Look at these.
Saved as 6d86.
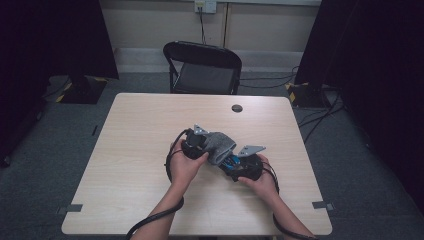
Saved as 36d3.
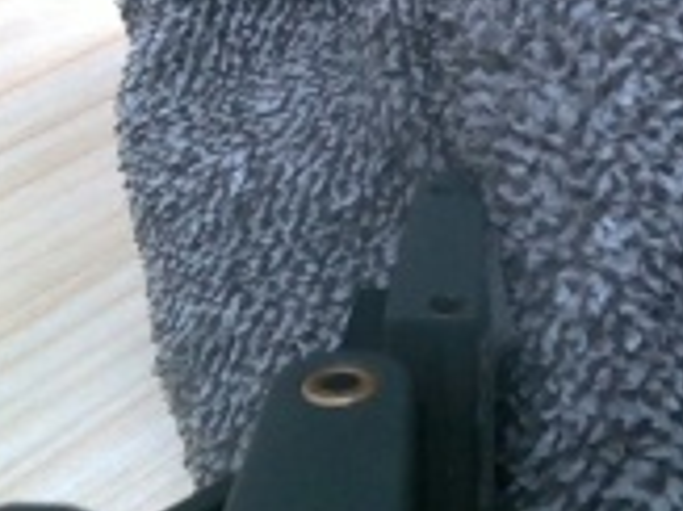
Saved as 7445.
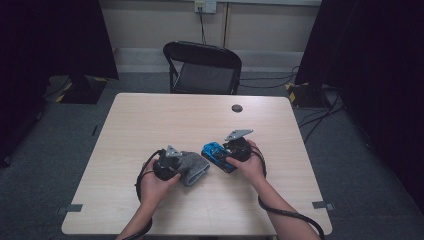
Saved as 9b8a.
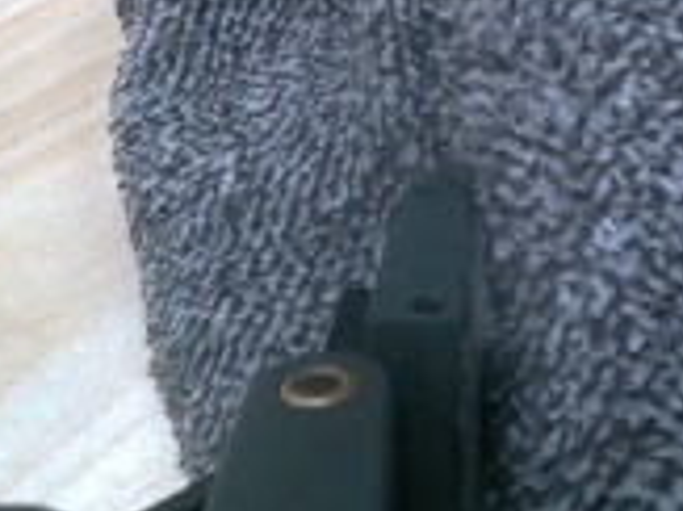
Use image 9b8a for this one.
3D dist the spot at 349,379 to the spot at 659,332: 3 centimeters
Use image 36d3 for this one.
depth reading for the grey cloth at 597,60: 8 centimeters
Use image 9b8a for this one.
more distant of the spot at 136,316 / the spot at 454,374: The spot at 136,316
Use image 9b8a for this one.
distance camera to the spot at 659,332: 7 centimeters
